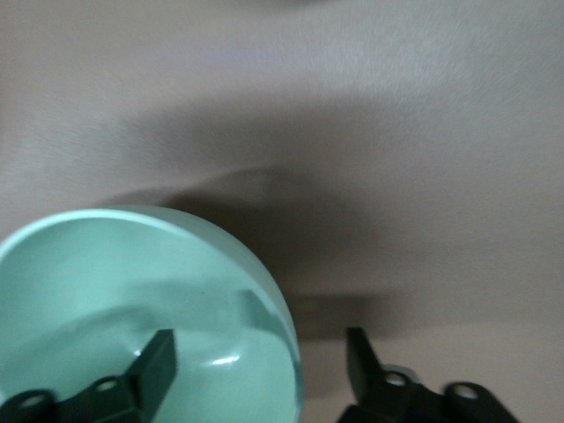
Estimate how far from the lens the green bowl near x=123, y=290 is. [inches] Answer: 7.2
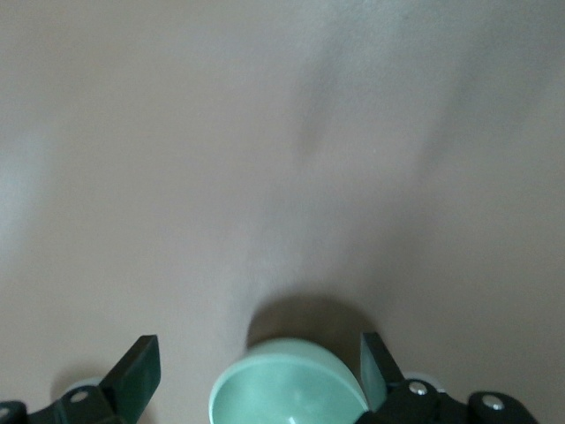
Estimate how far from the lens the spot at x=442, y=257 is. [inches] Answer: 10.4
